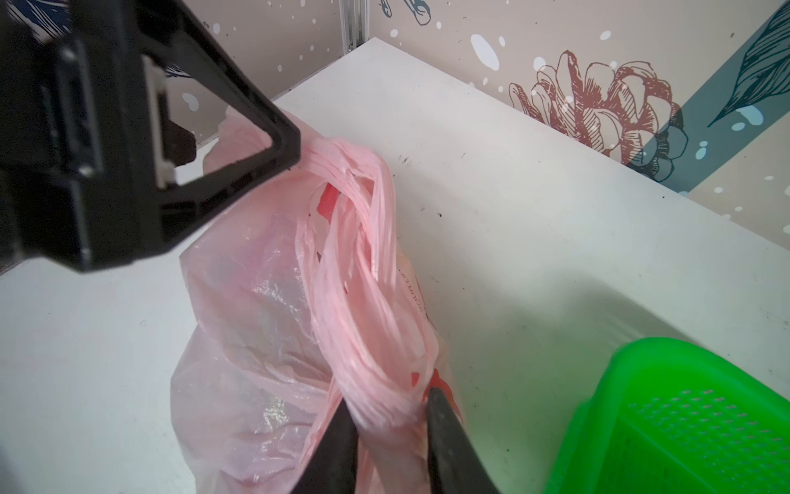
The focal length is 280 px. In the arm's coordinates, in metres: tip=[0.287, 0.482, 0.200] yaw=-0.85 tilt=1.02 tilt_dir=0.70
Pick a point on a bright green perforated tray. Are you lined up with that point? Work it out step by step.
Bright green perforated tray: at (684, 427)
Where the gripper would land if lowered vertically: (387, 417)
Gap right in the image ~ 0.248 m
Gap up in the image ~ -0.007 m
Image right, in the arm's axes = (cos(yaw), sin(yaw)) = (cos(-0.85), sin(-0.85)) = (0.660, -0.751)
Image up, in the arm's axes = (-sin(yaw), cos(yaw)) = (0.751, 0.660)
Move = gap right * image right + gap up * image up = 0.248 * (0.660, -0.751) + (-0.007) * (0.751, 0.660) = (0.158, -0.191) m
Goal = tip + move = (0.287, 0.482) + (0.158, -0.191) = (0.445, 0.291) m
Length of the move = sqrt(0.158**2 + (-0.191)**2) = 0.248 m
Lined up (within 0.02 m)? 0.248 >= 0.02, so no
